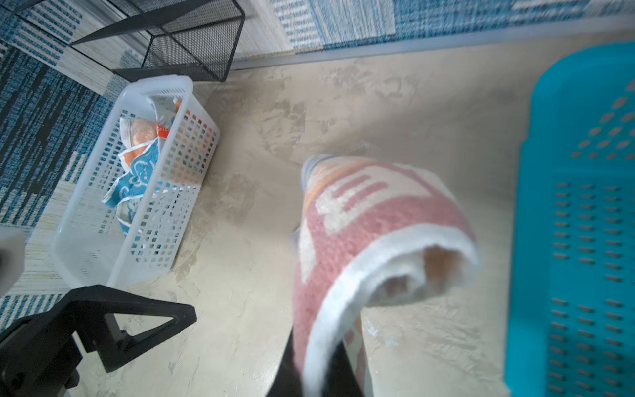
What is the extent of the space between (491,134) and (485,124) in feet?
0.045

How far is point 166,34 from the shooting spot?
49.7cm

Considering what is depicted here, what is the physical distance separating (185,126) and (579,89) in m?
0.452

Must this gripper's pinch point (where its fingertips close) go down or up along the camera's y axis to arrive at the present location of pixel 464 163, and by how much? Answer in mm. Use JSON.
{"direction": "up", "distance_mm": 84}

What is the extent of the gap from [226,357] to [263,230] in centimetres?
17.4

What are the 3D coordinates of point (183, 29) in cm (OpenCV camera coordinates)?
(-28.0, -33.3, 47.6)

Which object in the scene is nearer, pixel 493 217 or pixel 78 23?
pixel 493 217

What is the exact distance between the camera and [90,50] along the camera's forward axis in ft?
1.732

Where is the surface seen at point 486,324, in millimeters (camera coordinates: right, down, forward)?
(160, 112, 208)

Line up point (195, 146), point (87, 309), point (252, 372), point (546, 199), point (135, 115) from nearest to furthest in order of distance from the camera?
point (546, 199) → point (87, 309) → point (252, 372) → point (195, 146) → point (135, 115)

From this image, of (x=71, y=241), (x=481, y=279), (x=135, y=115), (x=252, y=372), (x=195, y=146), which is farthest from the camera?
(x=135, y=115)

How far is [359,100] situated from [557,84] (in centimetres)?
21.9

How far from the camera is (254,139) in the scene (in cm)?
41.3

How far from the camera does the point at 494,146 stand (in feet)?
0.800

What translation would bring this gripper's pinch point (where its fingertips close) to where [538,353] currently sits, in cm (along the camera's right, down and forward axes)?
(12.1, 2.8, 2.5)

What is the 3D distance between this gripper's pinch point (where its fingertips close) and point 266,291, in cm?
24.4

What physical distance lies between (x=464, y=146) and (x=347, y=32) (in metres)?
0.266

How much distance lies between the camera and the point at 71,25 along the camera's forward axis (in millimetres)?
498

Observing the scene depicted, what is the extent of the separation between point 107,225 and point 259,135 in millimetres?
395

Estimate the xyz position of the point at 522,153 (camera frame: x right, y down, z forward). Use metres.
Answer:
(0.141, -0.027, 0.151)

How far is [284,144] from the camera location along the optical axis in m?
0.378

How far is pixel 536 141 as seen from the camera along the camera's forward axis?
147 mm

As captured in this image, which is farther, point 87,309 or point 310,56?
point 310,56

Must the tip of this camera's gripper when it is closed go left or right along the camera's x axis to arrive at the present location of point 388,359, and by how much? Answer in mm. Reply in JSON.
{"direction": "right", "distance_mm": 79}

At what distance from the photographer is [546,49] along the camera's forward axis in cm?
24.9

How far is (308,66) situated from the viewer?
40.3 centimetres
